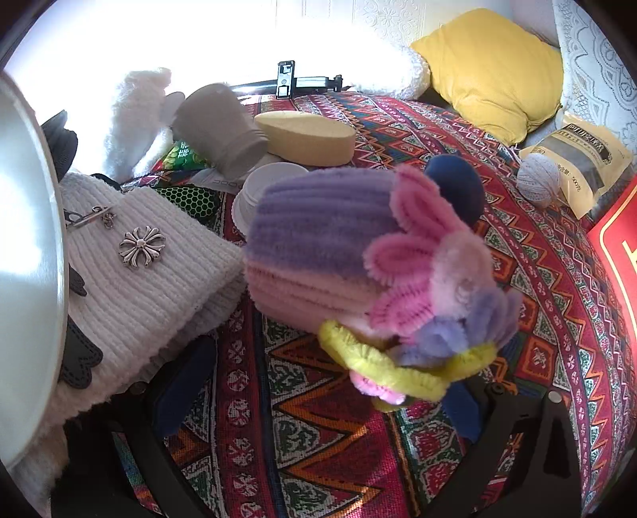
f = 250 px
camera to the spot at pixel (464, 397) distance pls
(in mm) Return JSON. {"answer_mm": 63}
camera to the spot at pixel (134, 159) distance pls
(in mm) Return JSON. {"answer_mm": 156}
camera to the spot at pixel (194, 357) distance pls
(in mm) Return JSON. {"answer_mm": 79}
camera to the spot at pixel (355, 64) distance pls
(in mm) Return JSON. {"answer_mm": 365}
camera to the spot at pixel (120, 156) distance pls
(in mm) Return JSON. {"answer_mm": 150}
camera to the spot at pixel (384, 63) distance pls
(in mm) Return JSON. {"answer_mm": 346}
